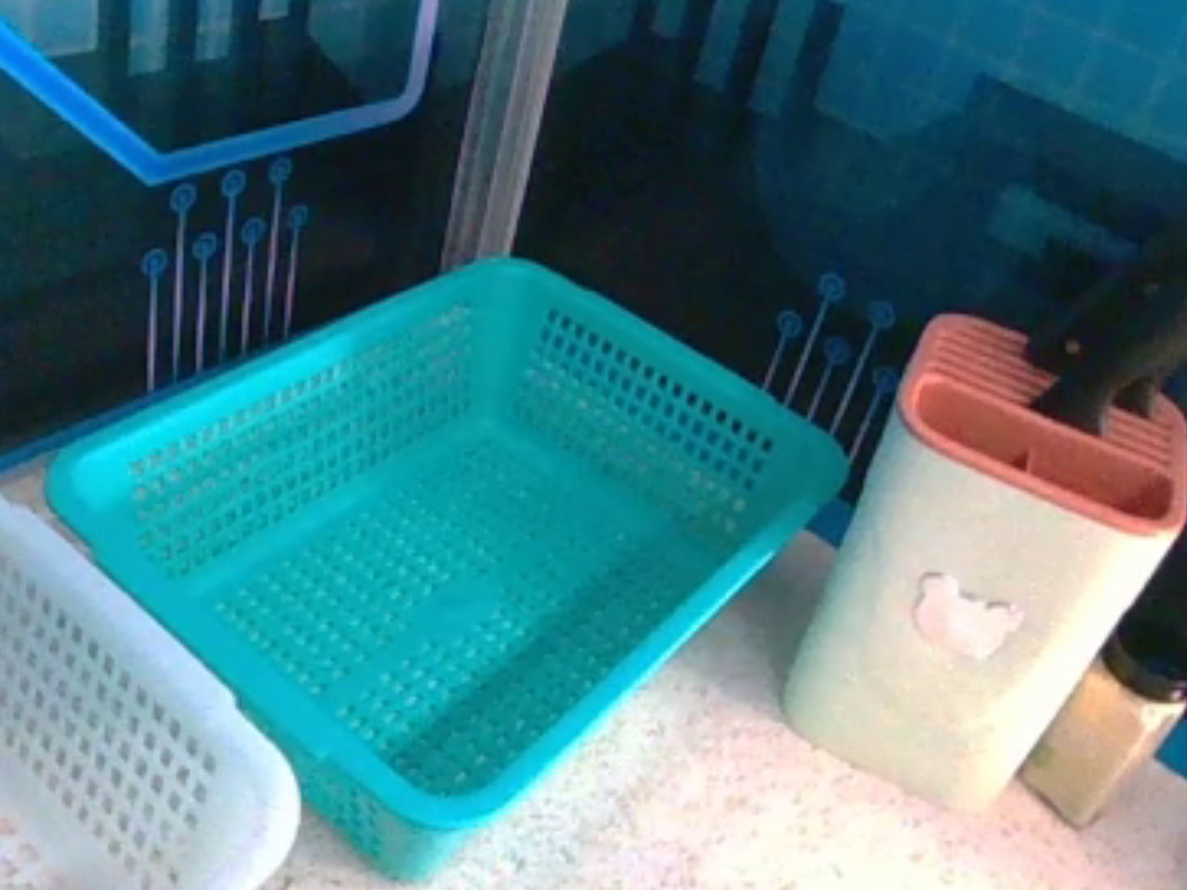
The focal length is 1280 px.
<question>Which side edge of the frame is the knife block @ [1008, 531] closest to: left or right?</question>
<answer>right</answer>
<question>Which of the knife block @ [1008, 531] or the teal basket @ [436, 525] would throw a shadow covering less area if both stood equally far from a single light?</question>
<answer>the knife block</answer>
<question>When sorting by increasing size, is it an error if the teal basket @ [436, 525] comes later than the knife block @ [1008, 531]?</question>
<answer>no</answer>
